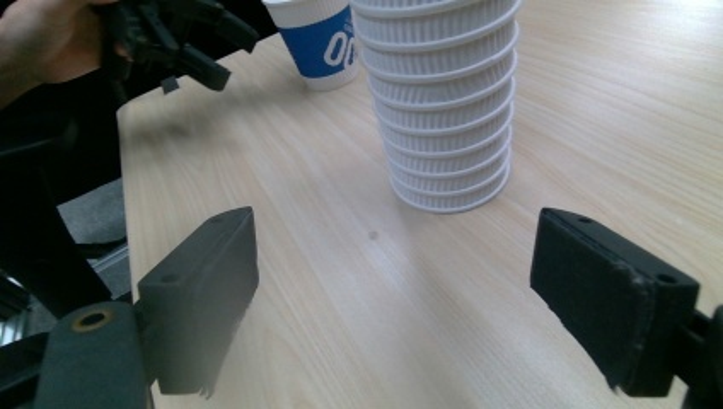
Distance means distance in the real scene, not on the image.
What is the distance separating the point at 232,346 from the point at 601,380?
0.571 ft

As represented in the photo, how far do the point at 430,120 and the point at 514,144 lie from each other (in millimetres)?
104

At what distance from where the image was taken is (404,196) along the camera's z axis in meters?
0.24

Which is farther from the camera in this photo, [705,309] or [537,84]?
[537,84]

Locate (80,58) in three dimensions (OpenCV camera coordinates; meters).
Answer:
(-0.240, -0.125, 0.315)

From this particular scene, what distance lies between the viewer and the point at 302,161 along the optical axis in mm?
299

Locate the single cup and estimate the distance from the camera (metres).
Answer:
(319, 43), 0.335 metres

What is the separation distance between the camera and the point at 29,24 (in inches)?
10.93

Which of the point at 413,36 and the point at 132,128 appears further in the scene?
the point at 132,128

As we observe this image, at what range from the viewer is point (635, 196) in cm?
20.6

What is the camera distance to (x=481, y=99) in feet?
0.58

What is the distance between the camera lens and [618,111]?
255mm

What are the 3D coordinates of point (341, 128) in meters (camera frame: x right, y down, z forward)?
(-0.016, -0.064, 0.318)

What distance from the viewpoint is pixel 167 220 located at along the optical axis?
28.8 centimetres

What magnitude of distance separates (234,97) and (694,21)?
43.2cm

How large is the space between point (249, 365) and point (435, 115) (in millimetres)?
157

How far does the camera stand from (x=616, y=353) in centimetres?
7.2

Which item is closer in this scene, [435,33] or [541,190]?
[435,33]
